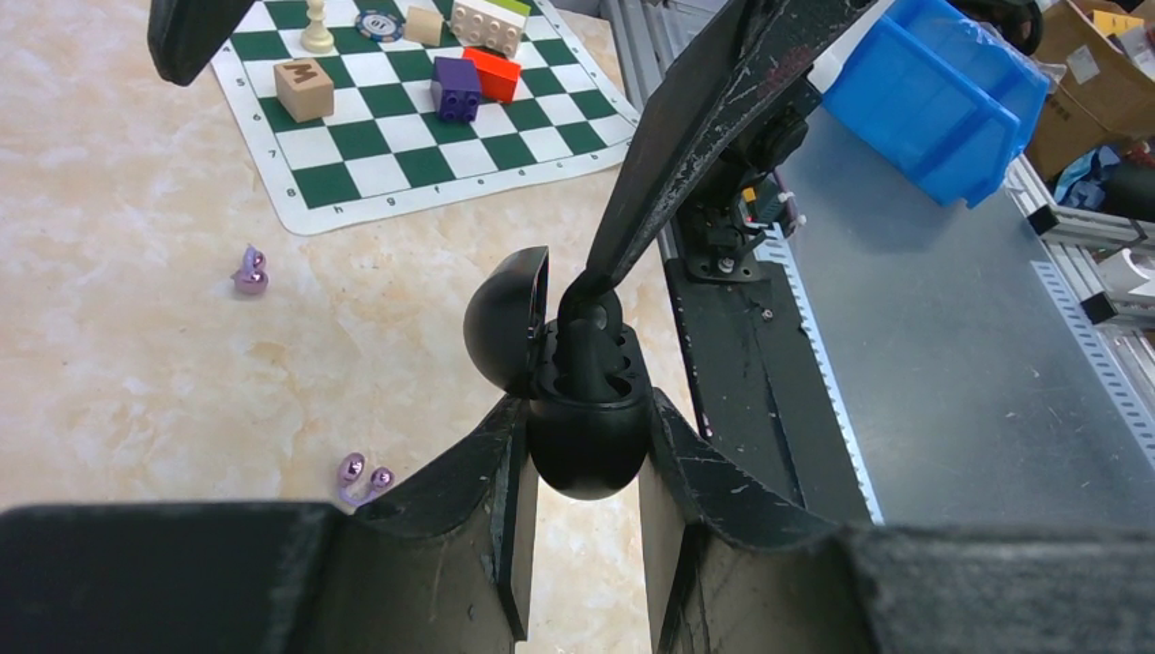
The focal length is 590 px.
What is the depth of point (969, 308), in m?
0.58
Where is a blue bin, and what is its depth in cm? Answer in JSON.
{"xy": [936, 94], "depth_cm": 59.7}
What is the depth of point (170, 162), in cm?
38.7
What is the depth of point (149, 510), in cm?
3.5
